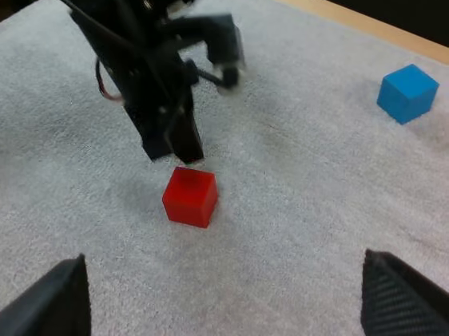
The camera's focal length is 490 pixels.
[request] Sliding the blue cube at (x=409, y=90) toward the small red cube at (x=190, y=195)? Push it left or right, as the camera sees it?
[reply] left
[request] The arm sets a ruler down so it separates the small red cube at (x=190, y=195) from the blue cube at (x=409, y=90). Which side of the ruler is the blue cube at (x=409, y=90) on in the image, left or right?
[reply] right
